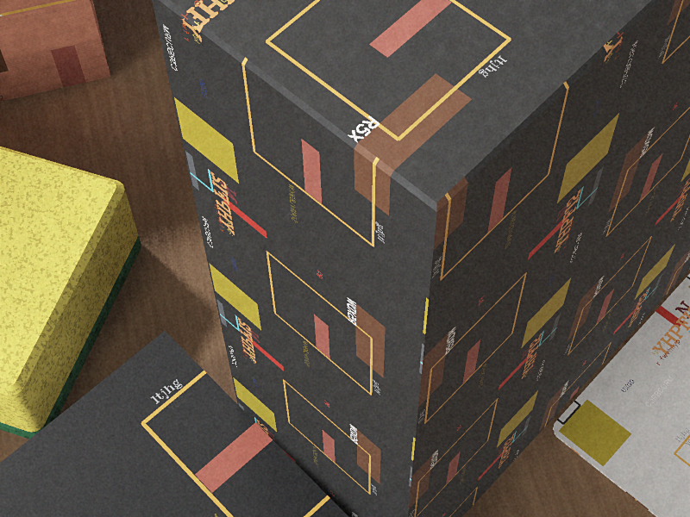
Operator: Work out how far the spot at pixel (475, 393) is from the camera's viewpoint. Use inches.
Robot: Close to 10.8 inches.
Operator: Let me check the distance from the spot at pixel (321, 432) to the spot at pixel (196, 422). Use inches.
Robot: About 2.0 inches, straight-line.
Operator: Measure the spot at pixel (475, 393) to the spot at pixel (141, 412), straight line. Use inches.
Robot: Close to 4.3 inches.
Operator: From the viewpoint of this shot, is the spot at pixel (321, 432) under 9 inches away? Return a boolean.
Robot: False
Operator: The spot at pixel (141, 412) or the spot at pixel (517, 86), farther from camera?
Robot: Looks like the spot at pixel (141, 412).
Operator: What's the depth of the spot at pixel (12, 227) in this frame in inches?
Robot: The camera is 14.4 inches from the spot at pixel (12, 227).
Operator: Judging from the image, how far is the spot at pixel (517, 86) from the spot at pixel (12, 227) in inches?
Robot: Looks like 8.4 inches.
